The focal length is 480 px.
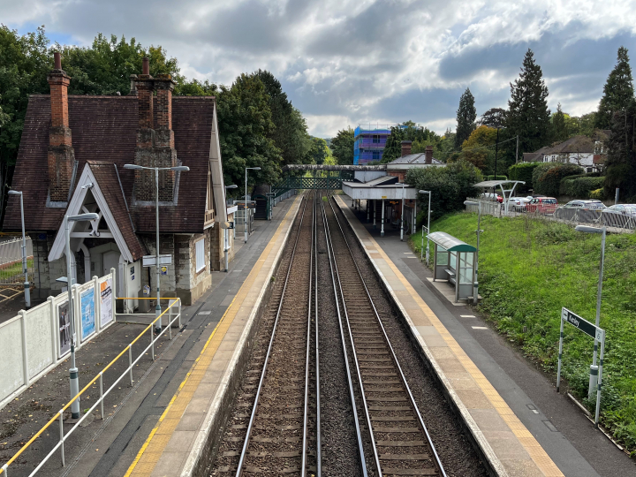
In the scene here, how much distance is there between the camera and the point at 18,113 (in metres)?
39.6

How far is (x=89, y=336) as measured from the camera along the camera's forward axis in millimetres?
15764

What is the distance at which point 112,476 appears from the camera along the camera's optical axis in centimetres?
886

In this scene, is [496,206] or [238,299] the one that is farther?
[496,206]

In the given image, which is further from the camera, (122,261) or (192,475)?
(122,261)

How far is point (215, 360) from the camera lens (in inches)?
571

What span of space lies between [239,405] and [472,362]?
23.5 feet

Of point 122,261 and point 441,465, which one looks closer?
point 441,465

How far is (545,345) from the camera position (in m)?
15.3

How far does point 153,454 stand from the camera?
31.4 feet

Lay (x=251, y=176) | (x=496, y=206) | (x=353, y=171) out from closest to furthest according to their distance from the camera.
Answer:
(x=496, y=206)
(x=251, y=176)
(x=353, y=171)

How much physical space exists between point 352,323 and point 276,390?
6.92 m

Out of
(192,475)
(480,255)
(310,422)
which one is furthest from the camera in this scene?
(480,255)

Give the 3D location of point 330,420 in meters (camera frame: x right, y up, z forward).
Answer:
(0.32, -4.57, 11.98)

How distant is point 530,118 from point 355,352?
66437mm

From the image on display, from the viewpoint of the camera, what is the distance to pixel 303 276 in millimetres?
29168

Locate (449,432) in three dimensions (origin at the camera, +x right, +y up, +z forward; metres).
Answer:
(3.12, -4.61, 11.32)

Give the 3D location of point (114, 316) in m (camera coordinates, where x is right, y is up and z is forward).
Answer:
(-7.52, -2.89, 17.73)

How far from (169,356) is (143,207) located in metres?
8.07

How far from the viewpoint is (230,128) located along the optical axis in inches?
1717

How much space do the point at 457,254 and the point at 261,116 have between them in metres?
27.4

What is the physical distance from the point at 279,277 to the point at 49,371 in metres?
16.3

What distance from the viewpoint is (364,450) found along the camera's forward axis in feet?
34.9
